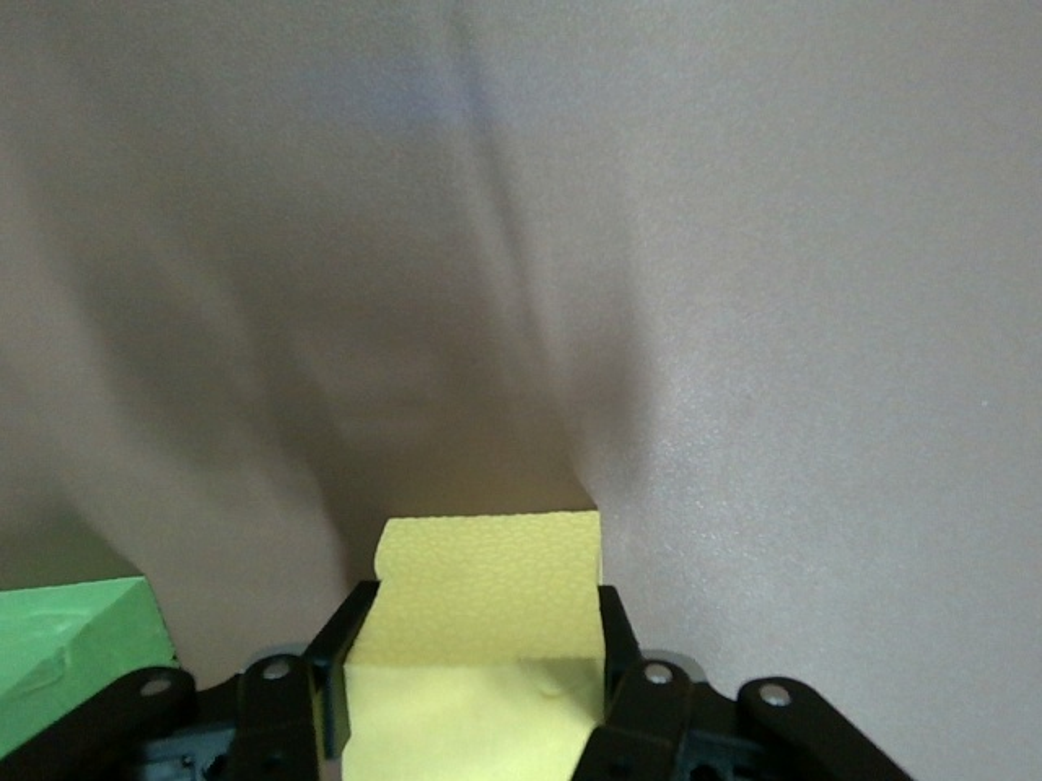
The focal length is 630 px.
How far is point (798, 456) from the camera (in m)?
0.17
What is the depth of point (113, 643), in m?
0.17
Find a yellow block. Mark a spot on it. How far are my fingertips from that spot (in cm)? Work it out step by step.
Where the fingertips would meet: pixel (486, 636), depth ≈ 16.4 cm
Yellow block: pixel (476, 663), depth ≈ 12.3 cm
Forward = object depth − fingertip depth = 12.3 − 16.4 = -4.1 cm
Right of the fingertips ≈ 0.1 cm
Down from the fingertips ≈ -1.0 cm
Total distance = √(forward² + right² + down²) = √((-4.1)² + 0.1² + (-1.0)²) = 4.2 cm
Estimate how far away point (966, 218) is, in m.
0.15
